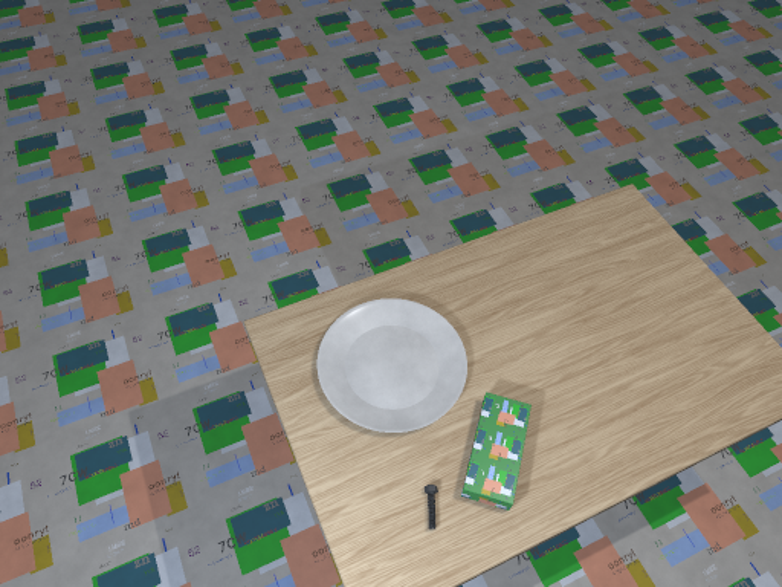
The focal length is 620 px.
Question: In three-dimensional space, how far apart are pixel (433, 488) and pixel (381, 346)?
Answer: 10.8 in

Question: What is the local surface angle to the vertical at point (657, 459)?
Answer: 90°

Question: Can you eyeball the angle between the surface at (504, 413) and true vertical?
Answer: 90°

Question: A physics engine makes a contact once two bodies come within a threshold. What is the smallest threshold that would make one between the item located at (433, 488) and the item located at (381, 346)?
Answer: 3.6 in

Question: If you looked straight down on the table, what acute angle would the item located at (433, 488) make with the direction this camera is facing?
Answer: 2°

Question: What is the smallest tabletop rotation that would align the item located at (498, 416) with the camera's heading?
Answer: 14°

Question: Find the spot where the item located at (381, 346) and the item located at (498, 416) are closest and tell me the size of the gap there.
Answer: 1.5 in

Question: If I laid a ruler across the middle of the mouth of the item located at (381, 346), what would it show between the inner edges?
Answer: 10.2 in

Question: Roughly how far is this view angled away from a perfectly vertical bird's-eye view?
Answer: 34°

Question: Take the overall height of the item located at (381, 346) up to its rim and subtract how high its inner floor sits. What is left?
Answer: 0.7 in

